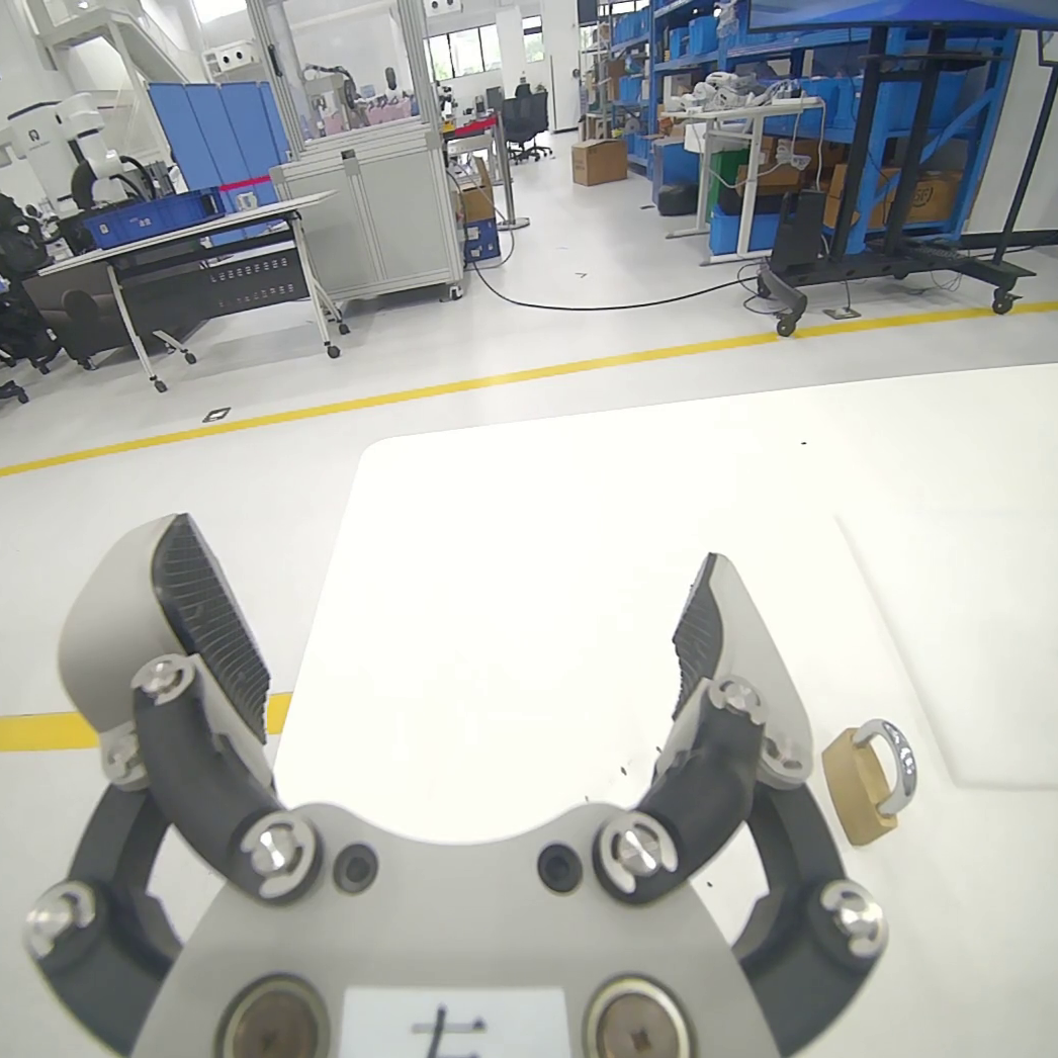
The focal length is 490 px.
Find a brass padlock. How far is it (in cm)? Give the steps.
Pixel: (867, 806)
Opposite edges: (854, 729), (893, 829)
Size in pixels = √((893 - 854)² + (829 - 729)²) = 107 px
Actual size ≈ 4.5 cm
Distance from the camera = focal length · actual size / size in pixels = 490 · 4.5 / 107 = 20.6 cm
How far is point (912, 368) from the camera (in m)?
1.704
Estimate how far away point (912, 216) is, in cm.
244.0
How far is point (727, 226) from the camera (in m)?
2.974
